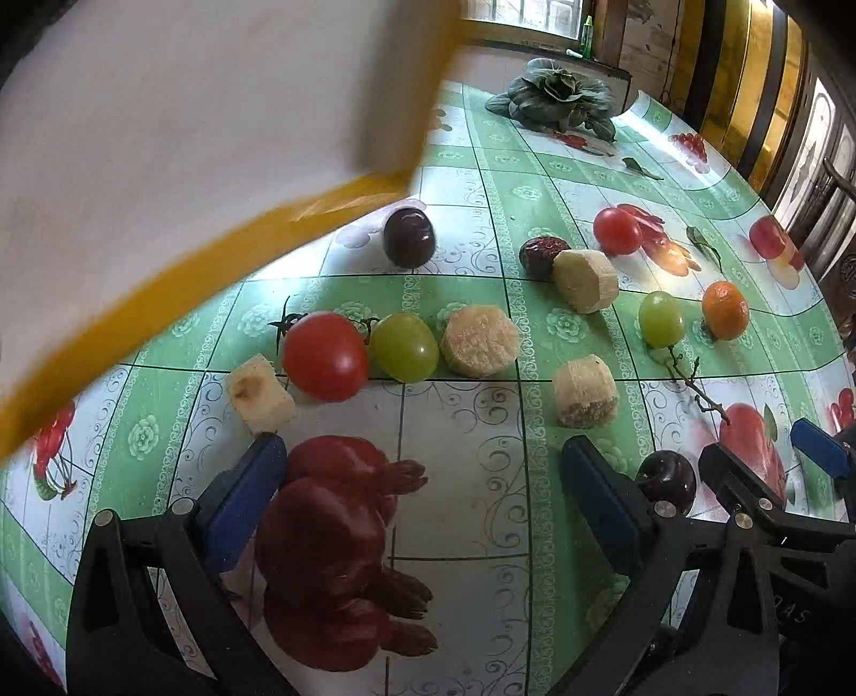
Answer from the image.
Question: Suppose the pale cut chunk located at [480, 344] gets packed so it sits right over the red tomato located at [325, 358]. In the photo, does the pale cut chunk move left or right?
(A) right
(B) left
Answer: B

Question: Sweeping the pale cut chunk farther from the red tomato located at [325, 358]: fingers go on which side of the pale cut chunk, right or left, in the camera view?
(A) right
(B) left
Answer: B

